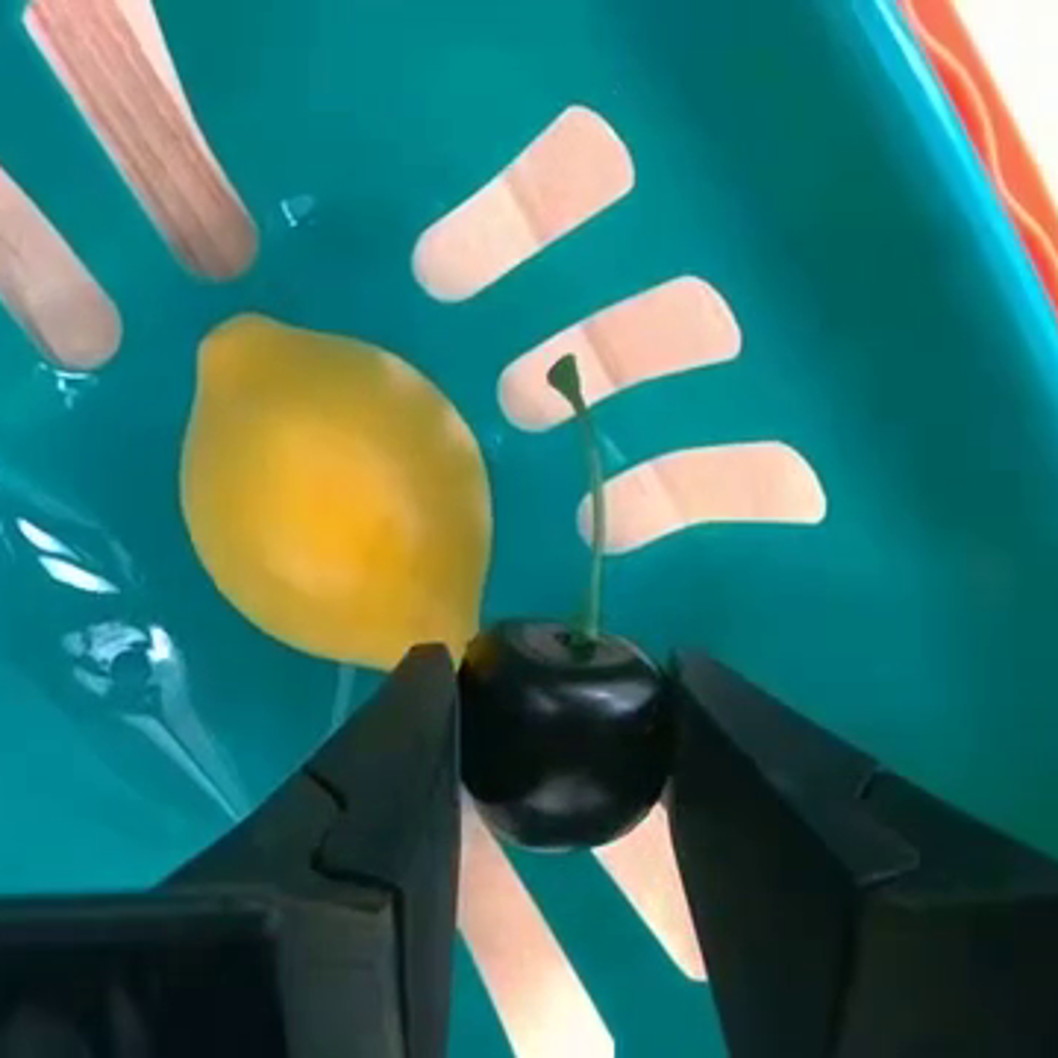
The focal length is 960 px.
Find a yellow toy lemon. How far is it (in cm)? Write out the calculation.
Location: (336, 530)
Endpoints: (180, 468), (490, 523)
Size in pixels = sqrt((490 - 180)^2 + (523 - 468)^2) = 315 px
True size ≈ 5.3 cm
Depth = focal length * true size / size in pixels = 960 * 5.3 / 315 = 16.2 cm
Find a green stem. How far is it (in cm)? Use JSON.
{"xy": [592, 530], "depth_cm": 17.0}
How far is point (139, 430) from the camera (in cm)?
15.7
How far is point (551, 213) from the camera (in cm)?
14.6
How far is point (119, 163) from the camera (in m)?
0.137
